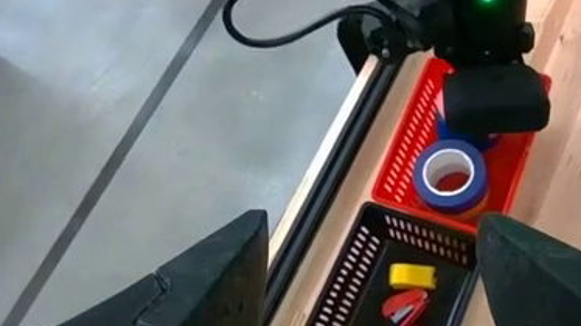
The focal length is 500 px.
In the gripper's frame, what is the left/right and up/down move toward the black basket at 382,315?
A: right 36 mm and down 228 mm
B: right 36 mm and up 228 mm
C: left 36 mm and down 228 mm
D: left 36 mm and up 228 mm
A: right 36 mm and down 228 mm

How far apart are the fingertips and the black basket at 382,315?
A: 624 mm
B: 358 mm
B: 358 mm

